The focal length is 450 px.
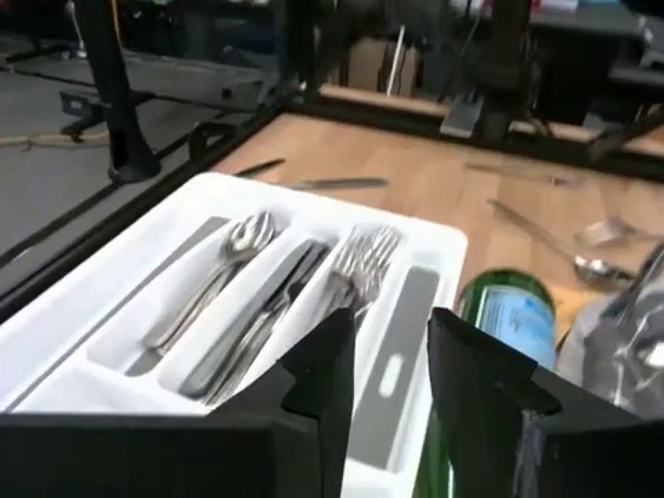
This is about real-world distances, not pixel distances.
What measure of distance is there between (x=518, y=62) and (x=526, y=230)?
0.247 meters

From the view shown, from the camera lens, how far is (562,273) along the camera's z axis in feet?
1.566

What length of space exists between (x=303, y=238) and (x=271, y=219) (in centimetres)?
4.4

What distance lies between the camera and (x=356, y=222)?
478mm

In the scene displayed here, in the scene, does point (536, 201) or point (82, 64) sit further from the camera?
point (82, 64)

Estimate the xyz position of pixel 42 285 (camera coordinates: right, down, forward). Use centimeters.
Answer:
(-26.5, 3.4, 41.3)

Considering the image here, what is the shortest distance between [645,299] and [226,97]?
11.318 feet

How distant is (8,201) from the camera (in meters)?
2.150

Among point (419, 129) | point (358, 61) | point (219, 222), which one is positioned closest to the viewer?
point (219, 222)

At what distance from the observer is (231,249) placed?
1.478ft

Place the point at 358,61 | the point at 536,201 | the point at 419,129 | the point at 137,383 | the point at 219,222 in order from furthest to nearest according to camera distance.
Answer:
the point at 358,61
the point at 419,129
the point at 536,201
the point at 219,222
the point at 137,383

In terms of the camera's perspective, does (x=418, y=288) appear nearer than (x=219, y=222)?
Yes

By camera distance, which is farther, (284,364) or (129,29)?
(129,29)

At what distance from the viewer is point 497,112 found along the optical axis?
697 millimetres

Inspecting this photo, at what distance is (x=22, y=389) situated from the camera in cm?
33.3

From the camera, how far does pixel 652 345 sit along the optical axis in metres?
0.374

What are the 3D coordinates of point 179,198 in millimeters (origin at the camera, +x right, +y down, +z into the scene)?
(-164, -54, 486)

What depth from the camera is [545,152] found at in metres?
0.701

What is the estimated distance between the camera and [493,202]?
1.950ft

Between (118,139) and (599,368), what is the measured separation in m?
2.519

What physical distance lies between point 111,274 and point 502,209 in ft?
1.521

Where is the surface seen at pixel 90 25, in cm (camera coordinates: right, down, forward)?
(-108.8, -100.8, 203.6)

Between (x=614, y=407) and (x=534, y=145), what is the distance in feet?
2.434
